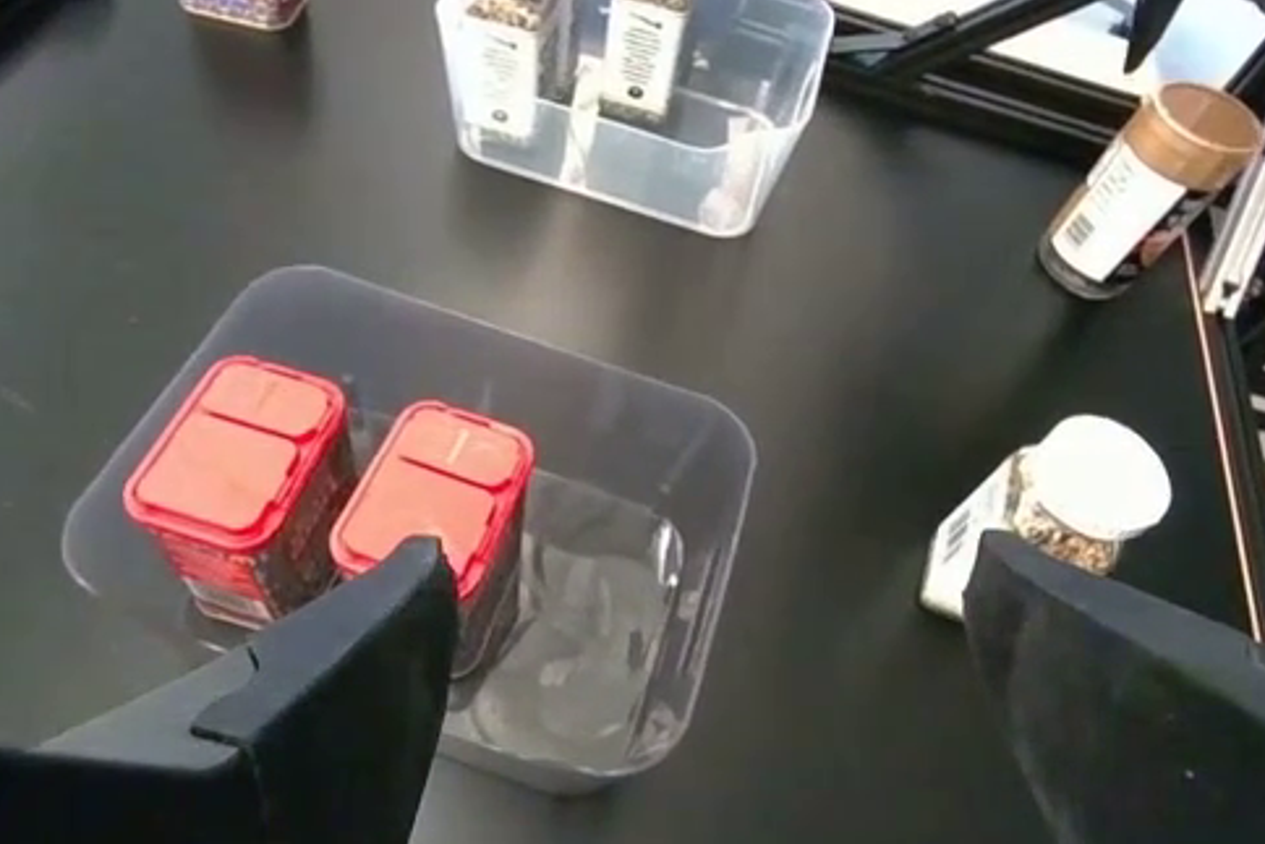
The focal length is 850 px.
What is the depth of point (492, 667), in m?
0.33
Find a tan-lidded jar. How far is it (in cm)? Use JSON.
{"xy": [1190, 137], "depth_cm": 41.4}
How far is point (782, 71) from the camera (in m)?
0.52
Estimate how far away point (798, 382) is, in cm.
43.5
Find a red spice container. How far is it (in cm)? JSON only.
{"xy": [244, 476], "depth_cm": 26.2}
